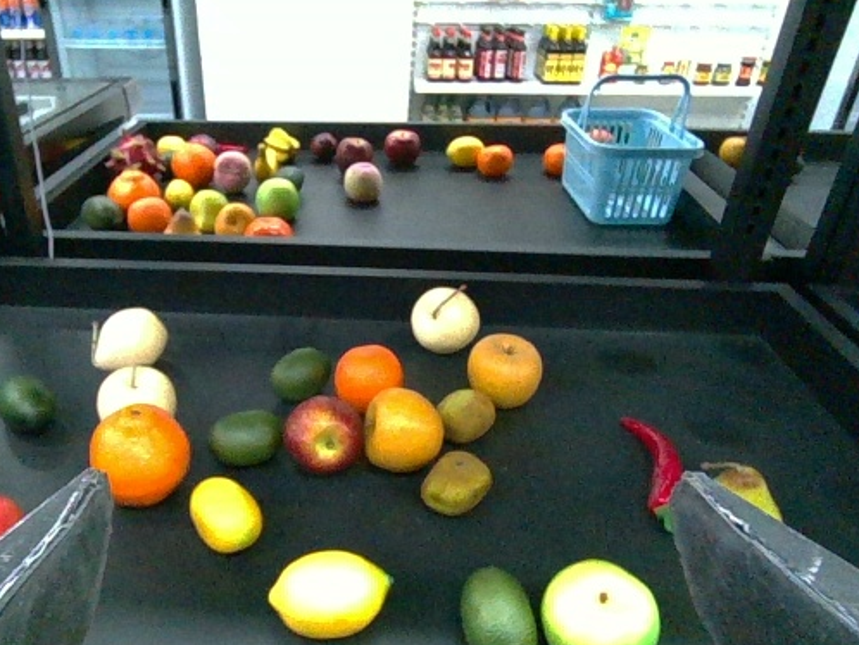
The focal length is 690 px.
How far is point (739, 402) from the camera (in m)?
0.844
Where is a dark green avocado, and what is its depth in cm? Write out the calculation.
Location: (495, 619)
Opposite edges: (463, 628), (533, 616)
Size in the image = √((533 − 463)² + (628 − 616)²) = 71 px
Real size ≈ 5.5 cm
Depth = focal length × real size ÷ size in the image = 690 × 5.5 ÷ 71 = 53.5 cm
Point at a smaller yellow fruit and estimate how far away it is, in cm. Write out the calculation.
Location: (226, 513)
Opposite edges: (195, 487), (253, 544)
Size in the image = √((253 − 195)² + (544 − 487)²) = 81 px
Real size ≈ 7.7 cm
Depth = focal length × real size ÷ size in the image = 690 × 7.7 ÷ 81 = 65.6 cm
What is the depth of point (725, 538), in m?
0.088
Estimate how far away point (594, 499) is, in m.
0.698
